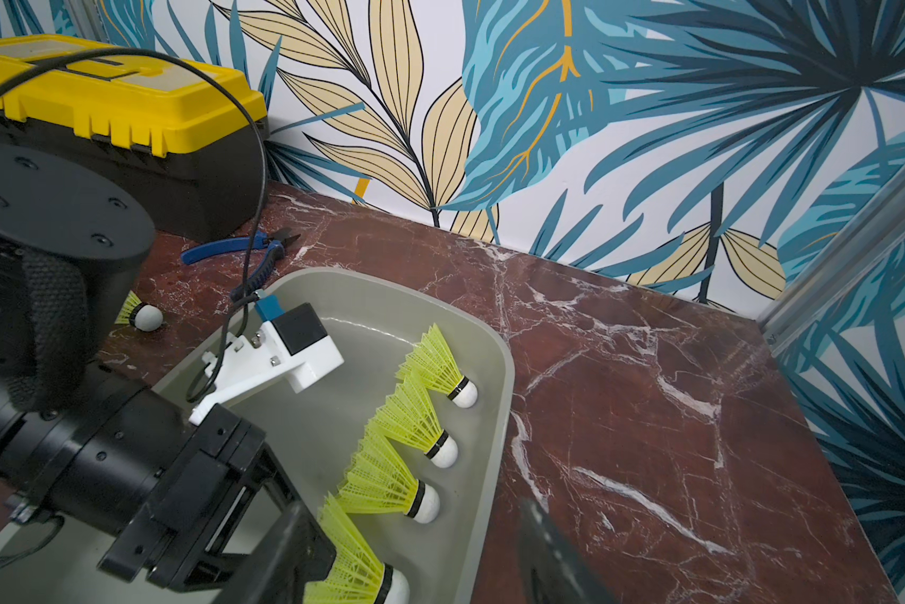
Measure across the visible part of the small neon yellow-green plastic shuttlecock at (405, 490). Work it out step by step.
Physical size ≈ 7.6 cm
Edge pixels: (350, 464), (439, 507)
Size in pixels = √((439 − 350)² + (507 − 464)²) = 99 px
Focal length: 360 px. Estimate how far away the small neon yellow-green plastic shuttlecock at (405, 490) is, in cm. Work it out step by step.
Depth = focal length × physical size / size in pixels = 360 × 7.6 / 99 = 27.6 cm
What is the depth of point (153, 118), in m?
0.40
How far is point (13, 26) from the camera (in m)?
0.58
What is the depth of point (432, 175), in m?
0.59
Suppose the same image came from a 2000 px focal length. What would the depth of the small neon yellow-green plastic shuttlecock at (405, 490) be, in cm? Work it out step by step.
Depth = focal length × physical size / size in pixels = 2000 × 7.6 / 99 = 153.5 cm
